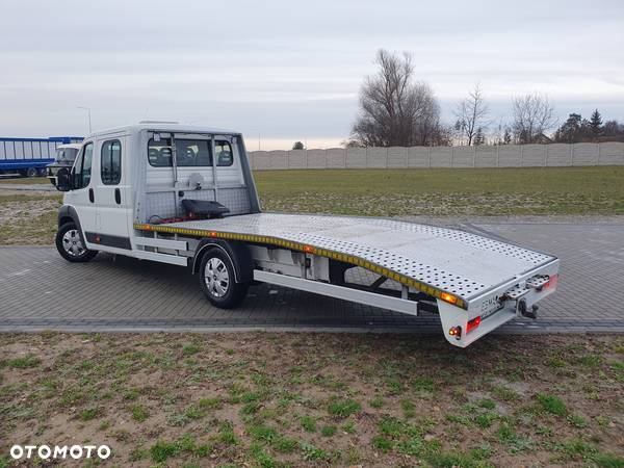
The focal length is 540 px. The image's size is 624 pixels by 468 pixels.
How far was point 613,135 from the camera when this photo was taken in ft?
259

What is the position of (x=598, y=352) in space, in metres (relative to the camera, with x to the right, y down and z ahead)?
(2.83, 1.16, 5.37)

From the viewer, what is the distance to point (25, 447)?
147 inches

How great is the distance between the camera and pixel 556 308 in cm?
683

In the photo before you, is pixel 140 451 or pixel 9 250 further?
pixel 9 250

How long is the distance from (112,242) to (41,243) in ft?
15.8

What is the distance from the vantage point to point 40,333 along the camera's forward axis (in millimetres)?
6059

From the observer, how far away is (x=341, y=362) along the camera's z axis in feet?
16.9

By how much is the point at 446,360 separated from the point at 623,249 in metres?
7.41

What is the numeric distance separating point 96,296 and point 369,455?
17.4 feet

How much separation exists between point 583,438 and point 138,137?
260 inches

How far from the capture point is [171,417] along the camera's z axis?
4.10m

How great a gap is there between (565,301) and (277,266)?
12.7 ft

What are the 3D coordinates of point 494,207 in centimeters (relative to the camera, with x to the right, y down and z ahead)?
(616, -90, 1836)

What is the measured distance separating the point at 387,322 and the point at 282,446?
9.58 feet

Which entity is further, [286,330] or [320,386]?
[286,330]

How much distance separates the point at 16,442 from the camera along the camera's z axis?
149 inches

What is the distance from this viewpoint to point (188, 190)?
27.9ft

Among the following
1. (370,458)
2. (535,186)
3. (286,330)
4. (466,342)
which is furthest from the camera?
(535,186)

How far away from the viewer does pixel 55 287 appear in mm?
8141

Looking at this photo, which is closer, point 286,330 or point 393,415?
point 393,415

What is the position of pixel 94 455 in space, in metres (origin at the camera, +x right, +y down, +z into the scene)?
(-1.45, 1.47, 3.62)

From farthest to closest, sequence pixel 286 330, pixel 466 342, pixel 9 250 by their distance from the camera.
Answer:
pixel 9 250, pixel 286 330, pixel 466 342
